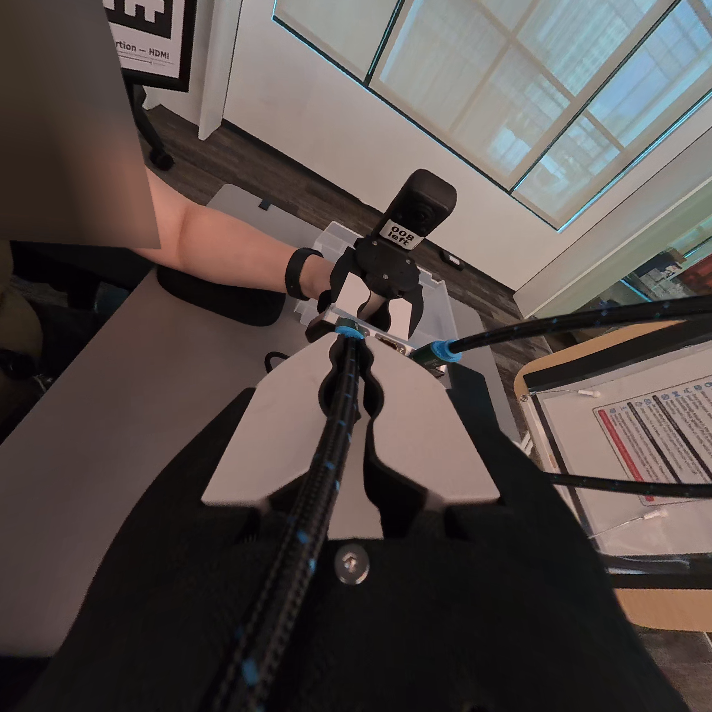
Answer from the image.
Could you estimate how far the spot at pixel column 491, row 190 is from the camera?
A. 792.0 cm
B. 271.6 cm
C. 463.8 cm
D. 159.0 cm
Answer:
B. 271.6 cm
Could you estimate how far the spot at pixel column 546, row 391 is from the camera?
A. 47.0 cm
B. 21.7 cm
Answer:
A. 47.0 cm
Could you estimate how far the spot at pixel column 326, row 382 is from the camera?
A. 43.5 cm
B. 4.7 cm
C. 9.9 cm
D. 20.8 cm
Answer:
C. 9.9 cm
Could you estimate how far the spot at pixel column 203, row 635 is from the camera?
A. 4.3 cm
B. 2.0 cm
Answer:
A. 4.3 cm
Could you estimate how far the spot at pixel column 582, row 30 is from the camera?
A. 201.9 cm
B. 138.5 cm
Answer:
A. 201.9 cm
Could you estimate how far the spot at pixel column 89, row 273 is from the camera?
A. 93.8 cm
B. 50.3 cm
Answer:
B. 50.3 cm
